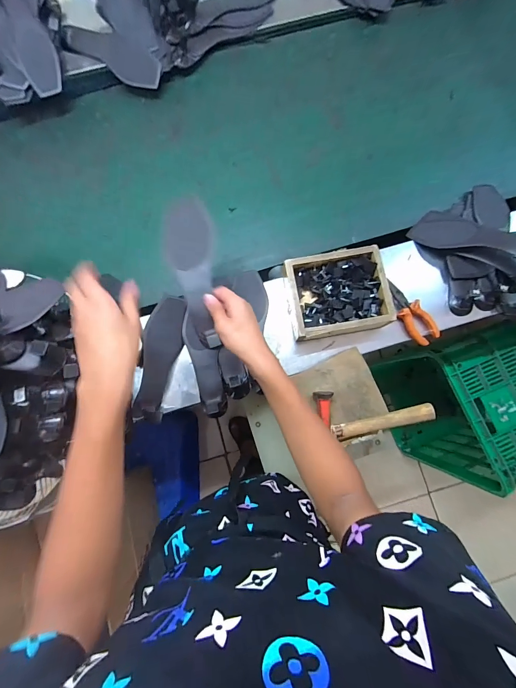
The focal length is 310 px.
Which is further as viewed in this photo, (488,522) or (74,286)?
(488,522)

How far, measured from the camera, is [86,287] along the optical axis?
0.354 meters

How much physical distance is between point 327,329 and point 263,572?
1.212 ft

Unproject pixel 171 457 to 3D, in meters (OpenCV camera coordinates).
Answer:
(-0.298, 0.390, 1.065)

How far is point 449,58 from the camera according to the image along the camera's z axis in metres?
0.750

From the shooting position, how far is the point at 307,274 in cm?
59.7

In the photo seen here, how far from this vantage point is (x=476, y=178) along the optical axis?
0.692 metres

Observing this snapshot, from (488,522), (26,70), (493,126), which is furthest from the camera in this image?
(488,522)

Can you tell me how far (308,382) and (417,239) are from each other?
0.383m

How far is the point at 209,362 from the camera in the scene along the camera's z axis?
0.595 metres

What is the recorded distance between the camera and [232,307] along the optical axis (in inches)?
17.26

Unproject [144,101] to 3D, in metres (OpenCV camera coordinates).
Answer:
(-0.262, -0.560, 0.714)

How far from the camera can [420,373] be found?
1.315m

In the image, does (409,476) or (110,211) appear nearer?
(110,211)

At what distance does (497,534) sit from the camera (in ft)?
4.918

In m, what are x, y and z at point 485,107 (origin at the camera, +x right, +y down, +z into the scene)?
(0.550, -0.571, 0.747)

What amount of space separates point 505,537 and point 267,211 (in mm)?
1849

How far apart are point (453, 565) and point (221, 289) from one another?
0.402 meters

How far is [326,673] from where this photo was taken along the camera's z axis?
0.178 m

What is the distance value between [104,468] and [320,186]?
70.4 centimetres

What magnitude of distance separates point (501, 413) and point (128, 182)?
3.610 feet

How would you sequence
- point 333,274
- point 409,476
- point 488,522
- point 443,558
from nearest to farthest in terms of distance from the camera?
point 443,558, point 333,274, point 409,476, point 488,522
